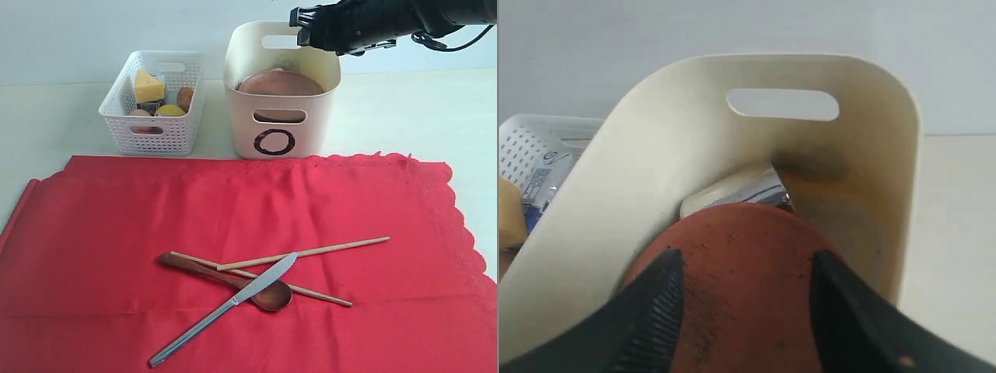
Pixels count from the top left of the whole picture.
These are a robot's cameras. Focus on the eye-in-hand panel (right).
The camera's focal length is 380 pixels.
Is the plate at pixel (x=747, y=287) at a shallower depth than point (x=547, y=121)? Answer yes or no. yes
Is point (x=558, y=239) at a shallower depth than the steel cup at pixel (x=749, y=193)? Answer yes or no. yes
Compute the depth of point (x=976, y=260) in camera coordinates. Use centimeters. The camera is 25.2 cm from point (x=976, y=260).
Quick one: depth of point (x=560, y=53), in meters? Around 0.343 m.
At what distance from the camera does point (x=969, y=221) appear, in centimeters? Maybe 26.7 cm.
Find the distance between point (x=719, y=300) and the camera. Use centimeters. Around 21.4 cm.
